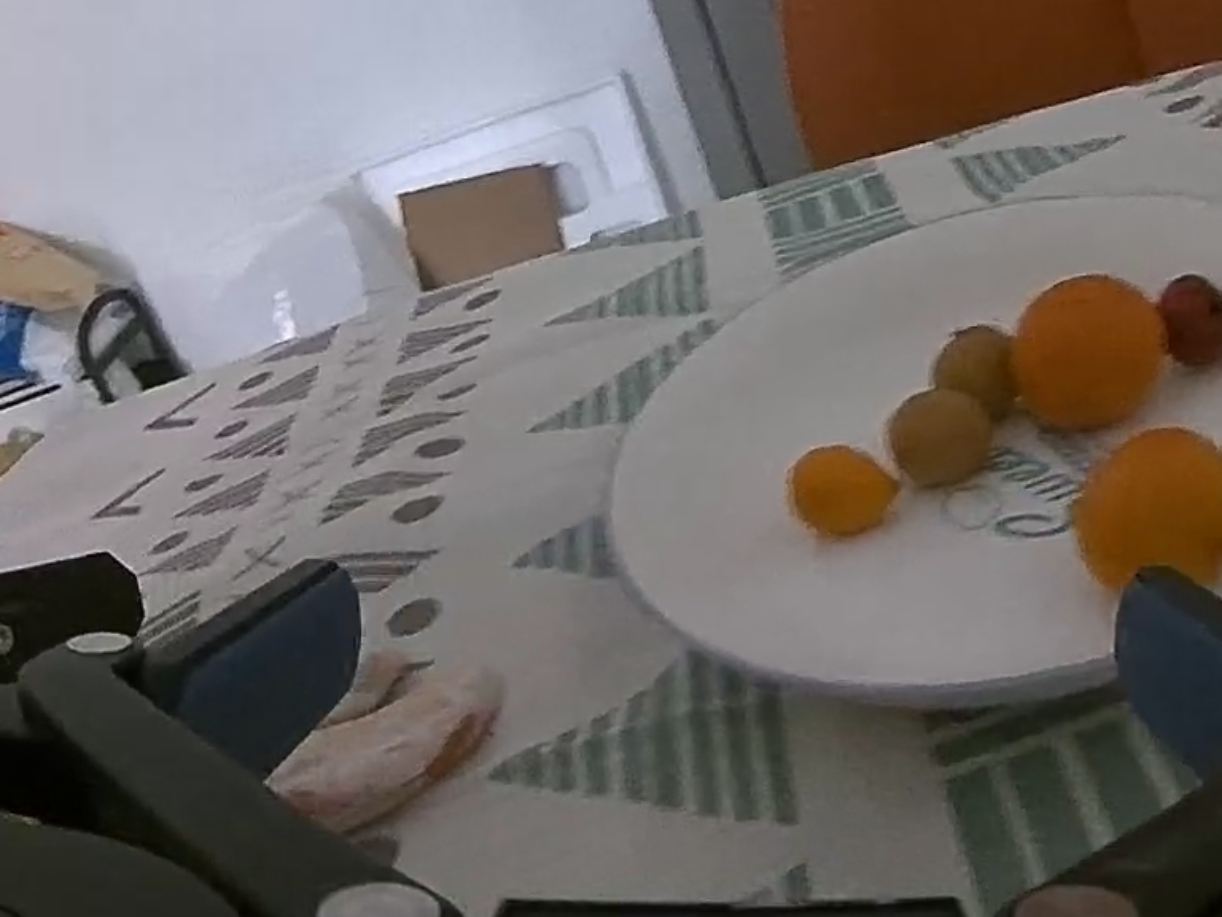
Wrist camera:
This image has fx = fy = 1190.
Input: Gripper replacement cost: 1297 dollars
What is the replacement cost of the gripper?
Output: The gripper's replacement cost is 1297 dollars.
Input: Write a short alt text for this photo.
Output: Gripper near a white plate of round fruit
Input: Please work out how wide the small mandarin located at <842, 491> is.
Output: Approx. 2.8 cm
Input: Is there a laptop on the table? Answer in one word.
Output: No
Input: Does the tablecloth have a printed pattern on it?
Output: Yes, it does.
